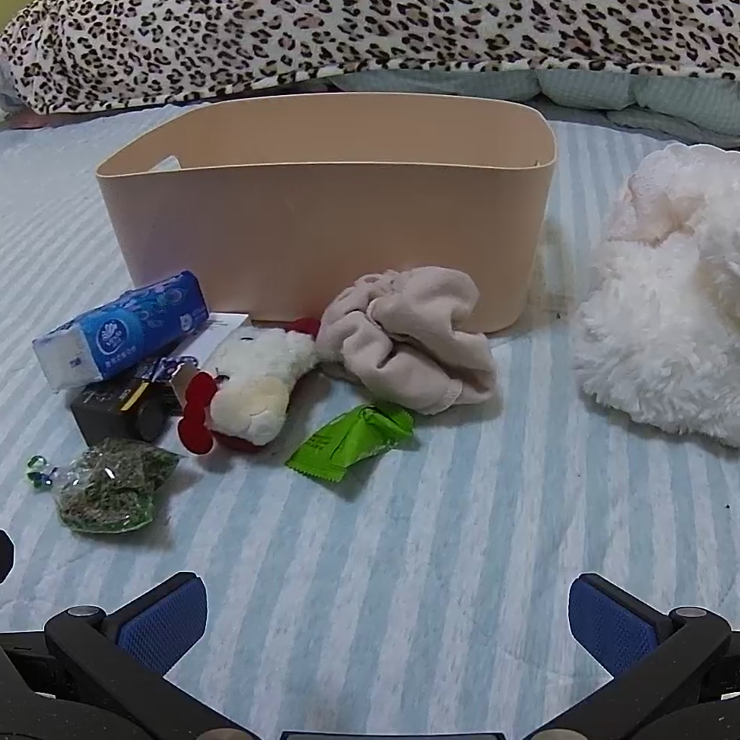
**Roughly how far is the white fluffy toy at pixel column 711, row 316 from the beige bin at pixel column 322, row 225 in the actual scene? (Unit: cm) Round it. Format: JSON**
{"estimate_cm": 21}

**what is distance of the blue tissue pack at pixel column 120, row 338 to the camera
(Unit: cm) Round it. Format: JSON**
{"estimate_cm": 28}

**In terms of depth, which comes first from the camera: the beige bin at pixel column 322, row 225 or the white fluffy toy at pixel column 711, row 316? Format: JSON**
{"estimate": "white fluffy toy"}

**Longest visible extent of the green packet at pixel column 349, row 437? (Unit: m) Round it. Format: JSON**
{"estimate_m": 0.06}

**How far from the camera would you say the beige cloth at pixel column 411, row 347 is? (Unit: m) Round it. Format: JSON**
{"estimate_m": 0.28}

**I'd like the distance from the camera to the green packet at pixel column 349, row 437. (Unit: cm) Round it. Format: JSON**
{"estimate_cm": 27}

